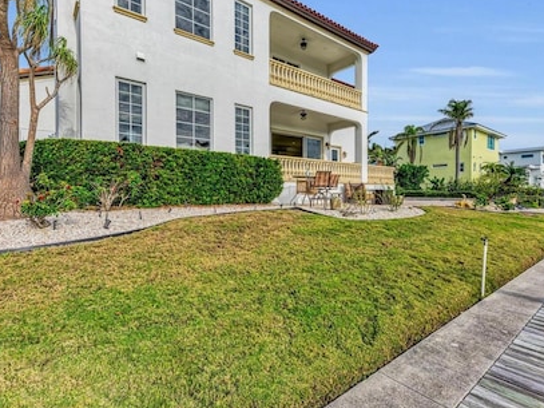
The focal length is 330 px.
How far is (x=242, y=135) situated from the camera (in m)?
12.8

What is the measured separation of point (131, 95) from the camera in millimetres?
10196

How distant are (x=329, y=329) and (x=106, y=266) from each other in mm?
3314

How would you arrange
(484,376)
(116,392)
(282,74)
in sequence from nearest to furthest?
(116,392), (484,376), (282,74)

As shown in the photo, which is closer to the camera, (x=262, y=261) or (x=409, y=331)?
(x=409, y=331)

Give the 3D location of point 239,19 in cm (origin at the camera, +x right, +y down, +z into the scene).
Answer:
(-123, -723, 1268)

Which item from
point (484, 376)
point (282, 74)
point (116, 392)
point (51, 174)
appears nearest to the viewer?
point (116, 392)

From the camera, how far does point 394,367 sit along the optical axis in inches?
137

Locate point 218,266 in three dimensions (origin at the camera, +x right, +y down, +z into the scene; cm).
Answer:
(-83, 97, 529)

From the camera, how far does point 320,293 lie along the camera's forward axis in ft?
15.6

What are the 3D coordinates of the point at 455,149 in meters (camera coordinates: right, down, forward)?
(21.07, -6.37, 37.20)

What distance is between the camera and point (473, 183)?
29.1 metres

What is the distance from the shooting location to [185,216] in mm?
8485

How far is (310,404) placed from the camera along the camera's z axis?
2.94 meters

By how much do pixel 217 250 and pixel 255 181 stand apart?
595cm

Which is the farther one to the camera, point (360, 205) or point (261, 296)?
point (360, 205)

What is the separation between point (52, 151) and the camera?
8.36 metres

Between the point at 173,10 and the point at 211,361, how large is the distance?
442 inches

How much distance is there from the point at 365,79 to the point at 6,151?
15408mm

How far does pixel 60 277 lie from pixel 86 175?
15.2ft

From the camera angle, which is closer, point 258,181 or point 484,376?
point 484,376

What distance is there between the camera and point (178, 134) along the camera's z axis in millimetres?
11100

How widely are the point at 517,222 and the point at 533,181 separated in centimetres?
5423
